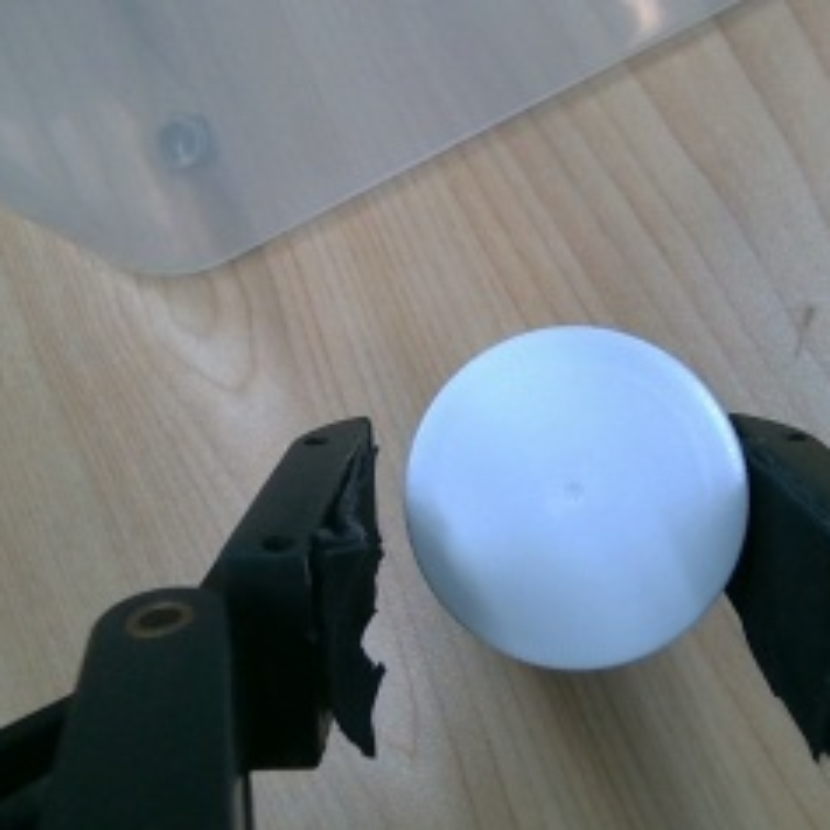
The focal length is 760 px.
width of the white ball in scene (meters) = 0.037
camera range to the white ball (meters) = 0.081
